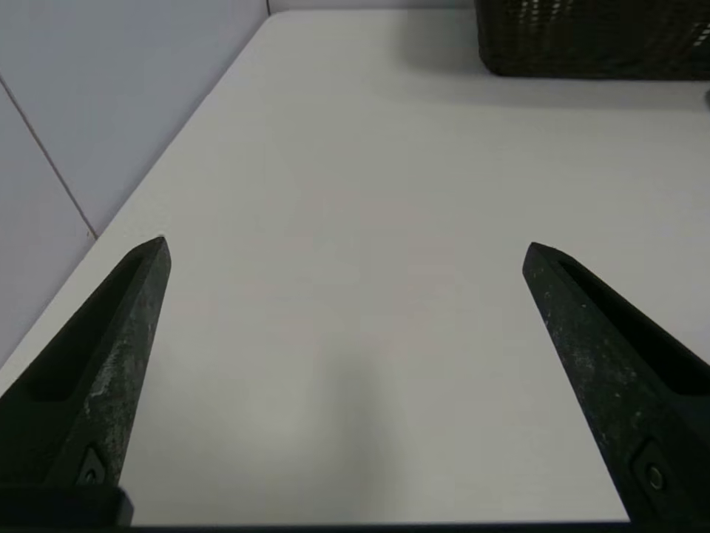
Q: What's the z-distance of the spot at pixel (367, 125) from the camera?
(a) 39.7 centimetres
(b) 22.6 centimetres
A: a
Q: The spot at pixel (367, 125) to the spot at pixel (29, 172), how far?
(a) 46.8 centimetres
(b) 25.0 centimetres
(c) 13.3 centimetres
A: b
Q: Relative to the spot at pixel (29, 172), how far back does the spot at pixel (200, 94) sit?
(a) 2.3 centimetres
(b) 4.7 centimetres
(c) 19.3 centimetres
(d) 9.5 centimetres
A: c
